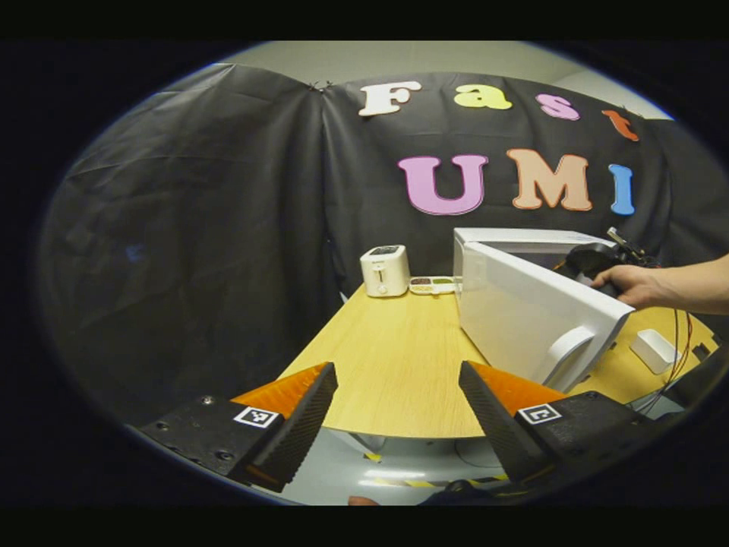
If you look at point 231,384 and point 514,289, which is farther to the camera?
point 231,384

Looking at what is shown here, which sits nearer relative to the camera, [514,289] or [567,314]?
[567,314]

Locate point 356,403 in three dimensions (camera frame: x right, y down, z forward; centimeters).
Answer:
(-1.9, 22.9, 33.1)

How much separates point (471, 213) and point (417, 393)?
0.683m

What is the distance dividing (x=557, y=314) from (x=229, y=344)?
676 mm

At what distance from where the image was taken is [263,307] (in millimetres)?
647

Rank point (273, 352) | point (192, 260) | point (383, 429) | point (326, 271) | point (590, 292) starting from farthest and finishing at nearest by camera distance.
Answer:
point (326, 271), point (273, 352), point (192, 260), point (383, 429), point (590, 292)

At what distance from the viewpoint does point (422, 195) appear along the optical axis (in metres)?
0.787

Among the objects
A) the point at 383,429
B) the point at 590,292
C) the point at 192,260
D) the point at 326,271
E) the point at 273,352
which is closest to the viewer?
the point at 590,292

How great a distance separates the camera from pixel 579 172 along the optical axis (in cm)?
55.1

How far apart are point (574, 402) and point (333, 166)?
938 millimetres

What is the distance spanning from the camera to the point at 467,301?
466mm

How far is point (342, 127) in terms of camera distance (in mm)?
756

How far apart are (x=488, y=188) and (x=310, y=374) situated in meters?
0.837

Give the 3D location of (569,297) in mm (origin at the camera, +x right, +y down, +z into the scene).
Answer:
(202, 26, 177)

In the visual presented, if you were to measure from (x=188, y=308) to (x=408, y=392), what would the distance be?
50.1cm

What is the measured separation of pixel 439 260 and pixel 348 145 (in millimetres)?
594

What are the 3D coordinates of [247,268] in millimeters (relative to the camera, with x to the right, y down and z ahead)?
(-317, -16, 604)

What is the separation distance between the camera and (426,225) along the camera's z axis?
822 mm

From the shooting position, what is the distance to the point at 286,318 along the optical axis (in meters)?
0.727

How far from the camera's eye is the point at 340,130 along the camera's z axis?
763 millimetres

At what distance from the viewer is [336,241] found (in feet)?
2.995
